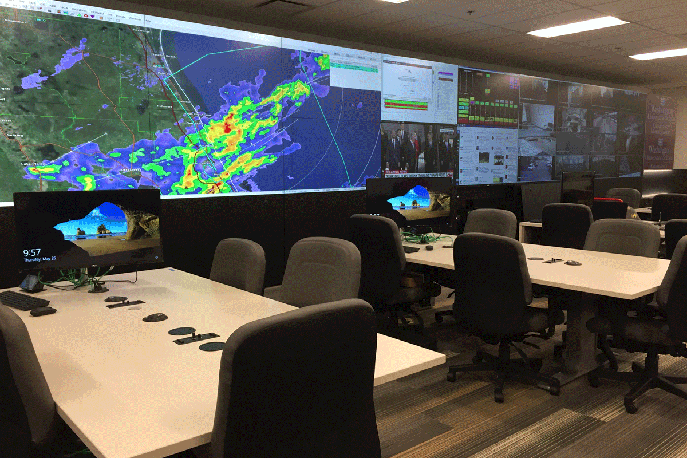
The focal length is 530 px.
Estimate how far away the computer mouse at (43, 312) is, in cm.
237.3
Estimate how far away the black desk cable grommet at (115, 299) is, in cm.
262.1
